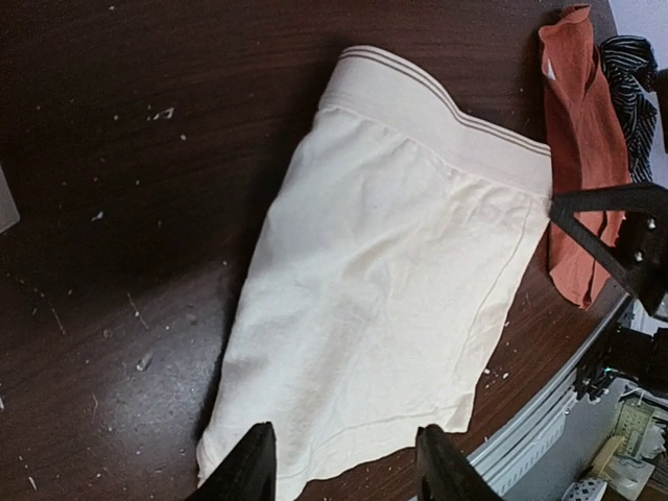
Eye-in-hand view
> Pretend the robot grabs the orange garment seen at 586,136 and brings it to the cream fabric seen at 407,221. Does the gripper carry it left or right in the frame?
Left.
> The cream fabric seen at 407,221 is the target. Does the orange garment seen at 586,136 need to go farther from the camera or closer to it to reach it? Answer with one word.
Closer.
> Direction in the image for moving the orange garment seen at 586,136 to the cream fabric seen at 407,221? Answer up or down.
Down.
